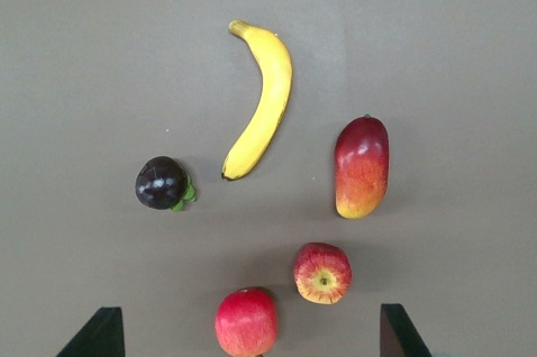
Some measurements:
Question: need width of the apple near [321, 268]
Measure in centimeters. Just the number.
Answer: 6.6

